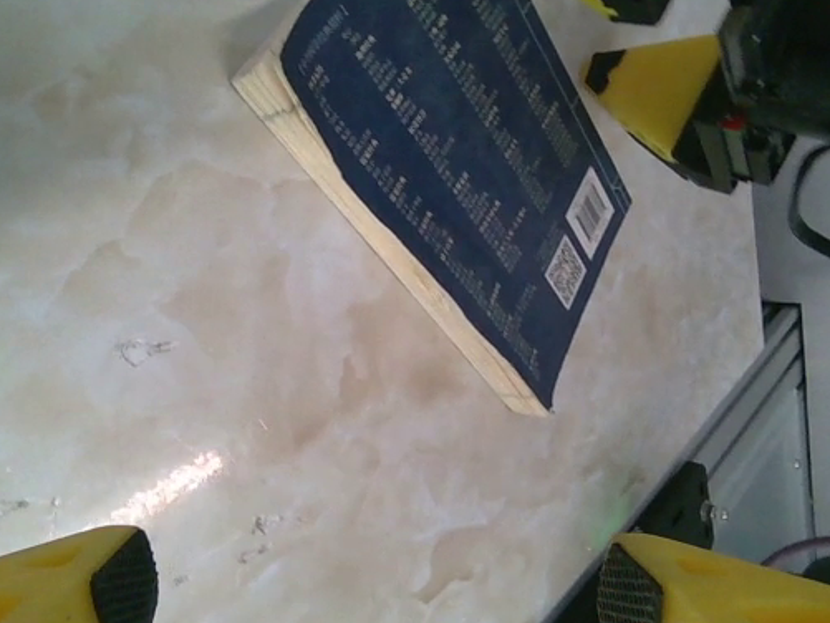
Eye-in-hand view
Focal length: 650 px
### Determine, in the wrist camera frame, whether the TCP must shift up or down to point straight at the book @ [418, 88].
Up

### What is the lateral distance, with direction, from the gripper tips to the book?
0.014m to the right

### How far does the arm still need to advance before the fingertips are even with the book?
Around 0.170m

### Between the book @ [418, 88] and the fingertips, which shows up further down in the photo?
The fingertips

